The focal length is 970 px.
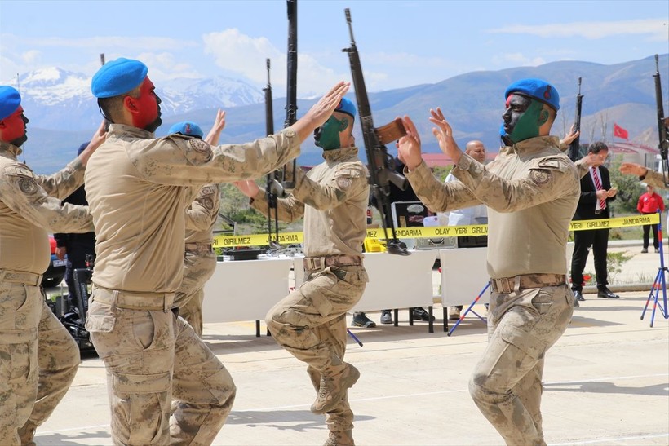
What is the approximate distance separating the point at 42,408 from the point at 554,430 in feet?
12.0

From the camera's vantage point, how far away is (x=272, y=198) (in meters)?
6.68

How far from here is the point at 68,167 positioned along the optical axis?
6031 millimetres

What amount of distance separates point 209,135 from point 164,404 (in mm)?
1787

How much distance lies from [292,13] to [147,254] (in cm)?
176

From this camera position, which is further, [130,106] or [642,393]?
[642,393]

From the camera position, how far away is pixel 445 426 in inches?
290

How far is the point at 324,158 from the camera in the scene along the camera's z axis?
7.01m

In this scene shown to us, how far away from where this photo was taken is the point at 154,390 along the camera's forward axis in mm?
4637

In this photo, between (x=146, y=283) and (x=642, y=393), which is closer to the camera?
(x=146, y=283)

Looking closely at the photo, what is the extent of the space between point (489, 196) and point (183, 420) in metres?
2.05

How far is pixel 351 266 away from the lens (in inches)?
266

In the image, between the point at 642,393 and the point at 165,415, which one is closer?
the point at 165,415

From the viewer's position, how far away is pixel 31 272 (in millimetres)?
5707

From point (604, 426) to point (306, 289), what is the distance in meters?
2.59

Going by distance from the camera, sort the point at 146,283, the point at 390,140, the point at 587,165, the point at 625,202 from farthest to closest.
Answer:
the point at 625,202 → the point at 587,165 → the point at 390,140 → the point at 146,283

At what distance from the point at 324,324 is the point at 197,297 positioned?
4.94 ft

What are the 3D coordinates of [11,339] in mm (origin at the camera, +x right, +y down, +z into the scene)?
(-1816, 655, 5461)

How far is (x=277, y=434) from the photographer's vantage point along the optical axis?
7.14 meters

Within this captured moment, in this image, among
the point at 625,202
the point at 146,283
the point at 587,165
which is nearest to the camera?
the point at 146,283

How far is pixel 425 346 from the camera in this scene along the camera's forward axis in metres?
11.1

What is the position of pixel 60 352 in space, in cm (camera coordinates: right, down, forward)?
(-171, 81, 609)

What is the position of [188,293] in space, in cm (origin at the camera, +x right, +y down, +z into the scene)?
(-114, 56, 763)
